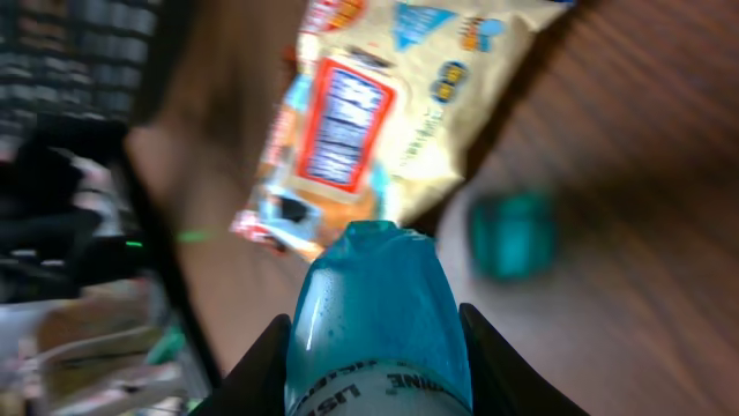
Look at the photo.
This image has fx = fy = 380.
### What distance separates the spot at pixel (17, 260) from the camera? In cm, please.
28.5

### Camera-to-spot at pixel (299, 244) range? In cm, please.
25.2

### Length of the straight line joining the spot at pixel (45, 51) and the spot at pixel (394, 32)? In cm, please.
38.5

### how far away is the spot at pixel (178, 281) from the camera in this shot
In cm, please.
49.2

